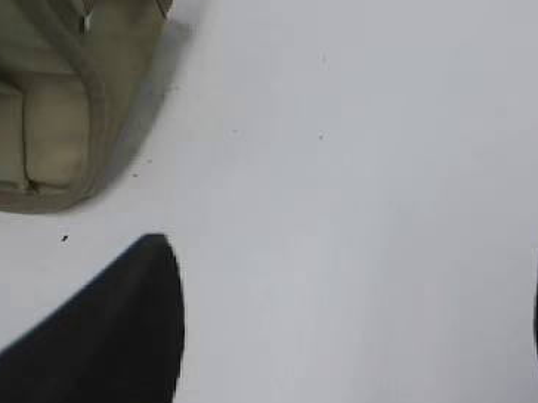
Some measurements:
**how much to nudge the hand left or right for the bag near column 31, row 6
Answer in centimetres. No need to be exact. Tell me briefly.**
Should be 13 centimeters left.

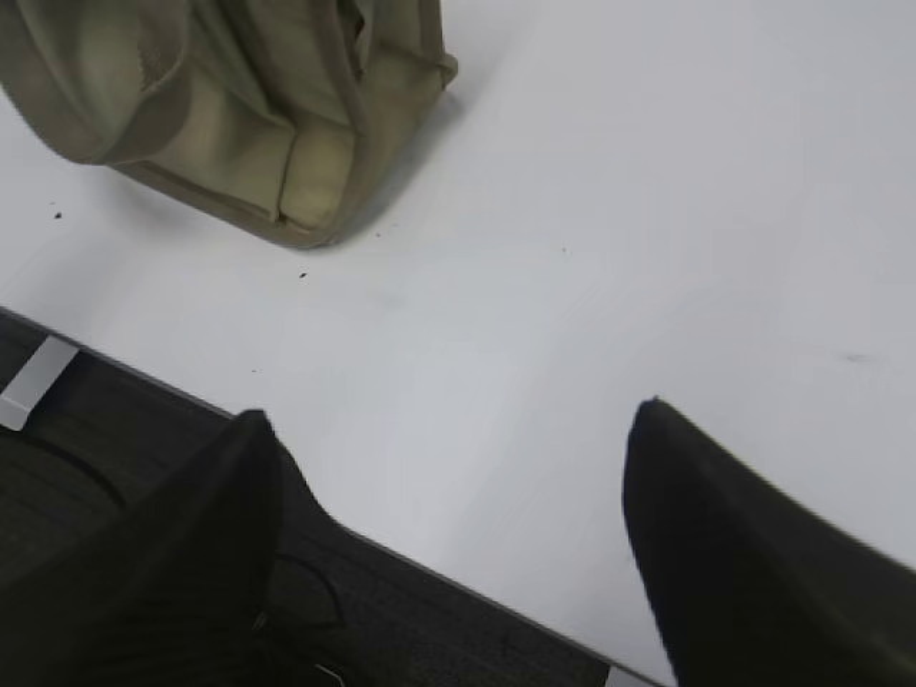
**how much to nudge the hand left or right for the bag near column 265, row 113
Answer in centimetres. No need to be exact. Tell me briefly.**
Should be 9 centimeters left.

